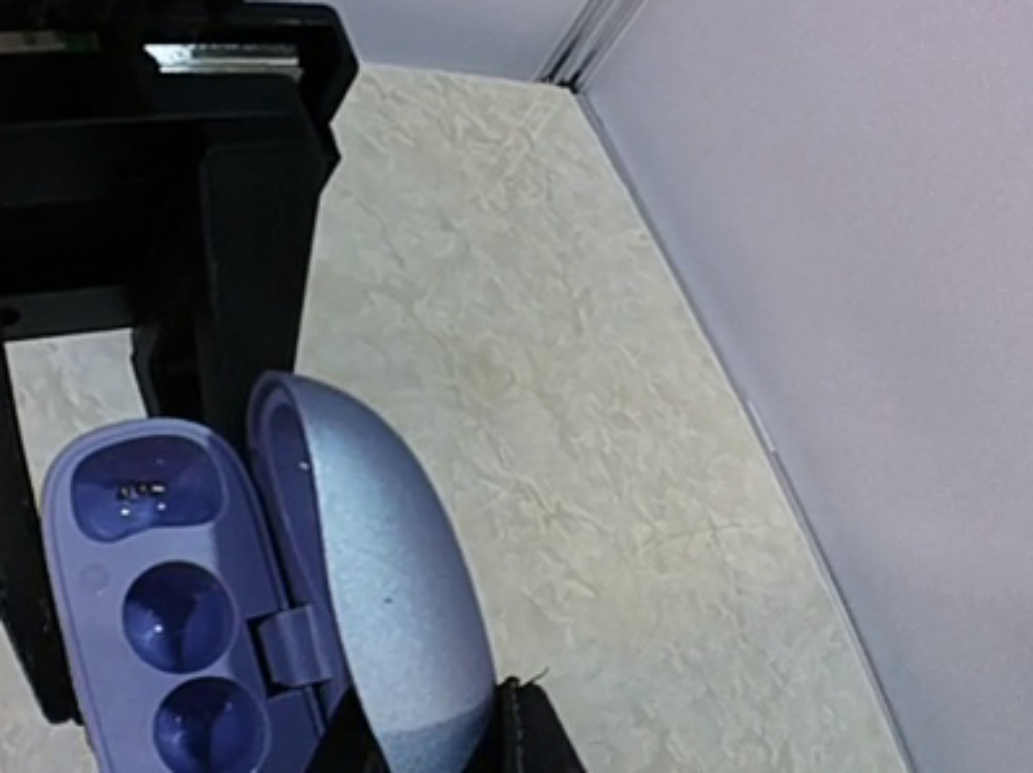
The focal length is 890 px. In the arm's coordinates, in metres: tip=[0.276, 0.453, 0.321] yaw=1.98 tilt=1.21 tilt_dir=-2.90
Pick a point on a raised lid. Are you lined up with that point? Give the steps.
Raised lid: pixel (389, 594)
Spot straight below the gripper: (441, 722)
Gap right in the image ≈ -0.012 m
Gap up in the image ≈ 0.010 m
Image right, in the arm's axes = (cos(yaw), sin(yaw)) = (cos(1.98), sin(1.98)) = (-0.398, 0.917)
Image up, in the arm's axes = (-sin(yaw), cos(yaw)) = (-0.917, -0.398)
Move = gap right × image right + gap up × image up = -0.012 × (-0.398, 0.917) + 0.010 × (-0.917, -0.398) = (-0.004, -0.015) m
Goal = tip + move = (0.276, 0.453) + (-0.004, -0.015) = (0.272, 0.438) m
Length of the move = √((-0.004)² + (-0.015)²) = 0.016 m
Lined up (within 0.02 m)? 0.016 < 0.02, so yes
